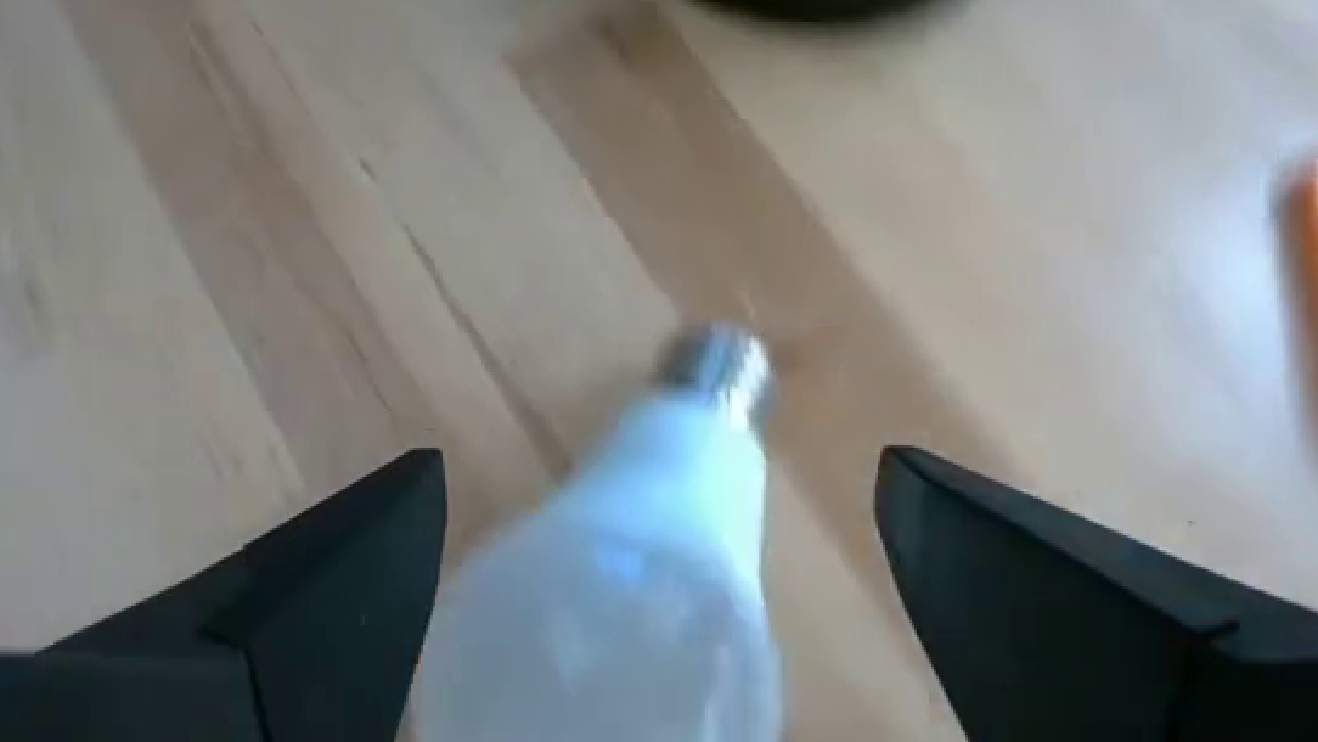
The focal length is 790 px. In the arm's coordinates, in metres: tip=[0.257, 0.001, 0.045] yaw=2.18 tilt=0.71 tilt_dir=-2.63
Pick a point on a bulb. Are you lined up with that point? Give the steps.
Bulb: at (596, 675)
Where the gripper would land, going straight down: (655, 493)
Error right in the image ≈ -0.010 m
Error up in the image ≈ -0.025 m
Image right, in the arm's axes = (cos(yaw), sin(yaw)) = (cos(2.18), sin(2.18)) = (-0.572, 0.820)
Image up, in the arm's axes = (-sin(yaw), cos(yaw)) = (-0.820, -0.572)
Move = error right * image right + error up * image up = -0.010 * (-0.572, 0.820) + (-0.025) * (-0.820, -0.572) = (0.026, 0.006) m
Target = tip + move = (0.257, 0.001) + (0.026, 0.006) = (0.283, 0.007) m
Length of the move = sqrt(0.026^2 + 0.006^2) = 0.027 m
Lined up (within 0.02 m)? 0.027 >= 0.02, so no
